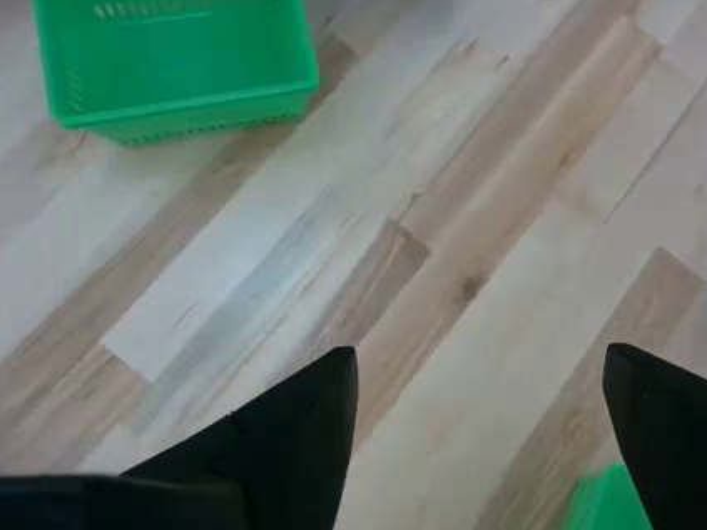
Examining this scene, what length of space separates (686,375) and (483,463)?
0.30 meters

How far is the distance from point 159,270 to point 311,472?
1.085 feet

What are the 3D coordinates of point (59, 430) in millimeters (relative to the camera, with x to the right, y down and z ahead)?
(-182, 104, 365)

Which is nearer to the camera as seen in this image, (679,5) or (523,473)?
(523,473)

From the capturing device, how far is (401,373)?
37.1cm

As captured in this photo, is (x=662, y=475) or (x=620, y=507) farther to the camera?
(x=620, y=507)

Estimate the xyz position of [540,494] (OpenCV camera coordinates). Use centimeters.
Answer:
(12.9, 15.8, 35.4)

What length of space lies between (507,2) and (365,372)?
0.31 metres

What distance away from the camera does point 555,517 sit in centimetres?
35.1

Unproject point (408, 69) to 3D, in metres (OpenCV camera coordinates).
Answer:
(0.043, -0.149, 0.414)

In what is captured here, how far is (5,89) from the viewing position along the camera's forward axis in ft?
1.34

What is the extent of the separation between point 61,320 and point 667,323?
1.387 ft

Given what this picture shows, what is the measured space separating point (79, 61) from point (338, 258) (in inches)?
8.04

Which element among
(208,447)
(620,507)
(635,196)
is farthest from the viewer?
(635,196)

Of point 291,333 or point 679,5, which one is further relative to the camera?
point 679,5

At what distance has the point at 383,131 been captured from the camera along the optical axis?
0.41m

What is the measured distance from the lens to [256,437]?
0.07 meters

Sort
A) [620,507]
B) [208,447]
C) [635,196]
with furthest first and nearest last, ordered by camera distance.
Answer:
[635,196]
[620,507]
[208,447]

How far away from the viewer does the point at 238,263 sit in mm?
386

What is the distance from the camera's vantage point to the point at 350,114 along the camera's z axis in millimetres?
407

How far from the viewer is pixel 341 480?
0.09m

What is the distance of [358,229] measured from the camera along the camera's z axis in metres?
0.39

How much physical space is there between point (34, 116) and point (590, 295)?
0.41m
